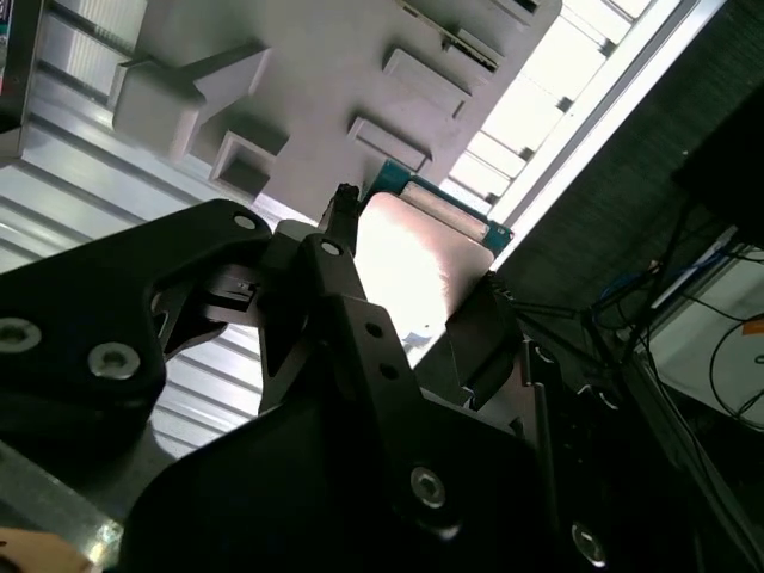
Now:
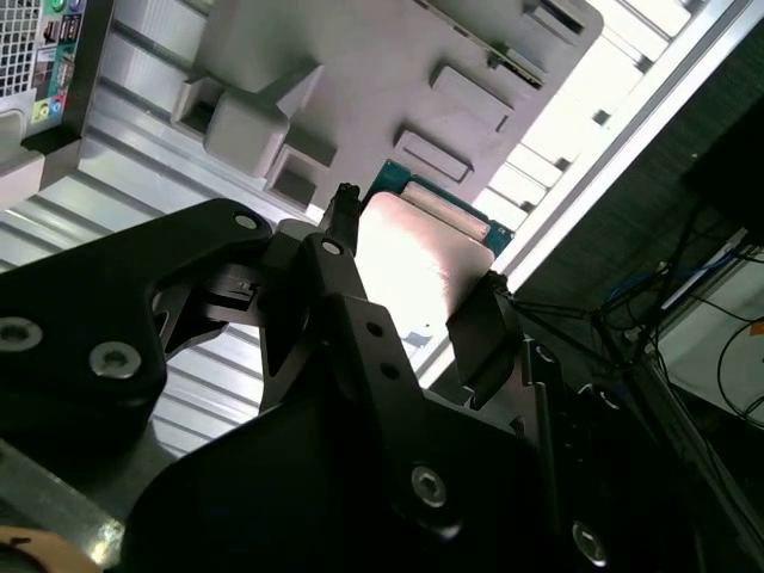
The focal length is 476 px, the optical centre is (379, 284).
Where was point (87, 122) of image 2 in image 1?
[28, 109]
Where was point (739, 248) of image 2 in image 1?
[729, 247]
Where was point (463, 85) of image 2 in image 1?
[416, 69]
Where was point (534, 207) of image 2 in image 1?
[498, 198]
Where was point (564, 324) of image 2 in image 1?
[554, 323]
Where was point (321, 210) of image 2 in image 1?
[277, 202]
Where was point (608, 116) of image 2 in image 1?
[571, 102]
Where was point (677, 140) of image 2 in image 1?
[667, 137]
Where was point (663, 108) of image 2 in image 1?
[628, 93]
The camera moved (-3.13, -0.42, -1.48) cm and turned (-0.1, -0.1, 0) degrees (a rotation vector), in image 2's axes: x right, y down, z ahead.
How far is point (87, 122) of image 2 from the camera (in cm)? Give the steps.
Same point in image 1: (28, 109)
Lens distortion: small
Without the rotation = (28, 109) rotated by (0.1, 0.1, 0) degrees = (29, 108)
Disparity in x = 29 - 87 = -58 px
Pixels from centre = 29 - 379 = -350 px
Depth = (focal length * move right - pixels from centre * move ahead) / disparity = (476 * (-3.13) - (-350) * (-1.48)) / (-58) = (-1489.88 - 518) / (-58) = -2007.88 / (-58) = 34.6 cm
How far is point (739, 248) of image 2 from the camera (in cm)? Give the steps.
Same point in image 1: (729, 247)
Lens distortion: small
Without the rotation = (729, 247) rotated by (0.1, 0.1, 0) degrees = (730, 246)
Disparity in x = 730 - 739 = -9 px, too small to triangulate
Depth ~ 100.7 cm
